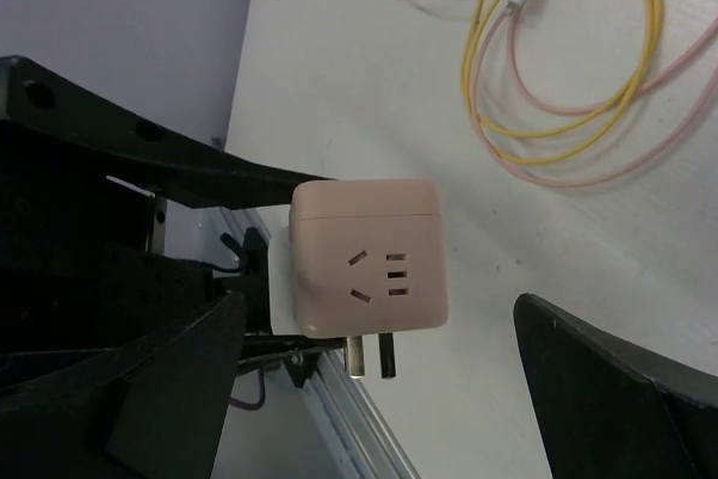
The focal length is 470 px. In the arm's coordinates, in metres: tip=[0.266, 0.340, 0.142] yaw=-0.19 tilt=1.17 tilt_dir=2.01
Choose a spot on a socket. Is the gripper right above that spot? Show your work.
Socket: at (367, 239)
Going straight down, the gripper lands at: (602, 280)
Gap right in the picture ≈ -0.017 m
Gap up in the picture ≈ 0.020 m
Picture right, in the arm's axes = (cos(yaw), sin(yaw)) = (cos(-0.19), sin(-0.19)) = (0.982, -0.189)
Picture up, in the arm's axes = (-sin(yaw), cos(yaw)) = (0.189, 0.982)
Move = gap right × picture right + gap up × picture up = -0.017 × (0.982, -0.189) + 0.020 × (0.189, 0.982) = (-0.013, 0.023) m
Goal = tip + move = (0.266, 0.340) + (-0.013, 0.023) = (0.253, 0.363) m
Length of the move = √((-0.013)² + 0.023²) = 0.026 m
Lined up (within 0.02 m)? 0.026 ≥ 0.02, so no
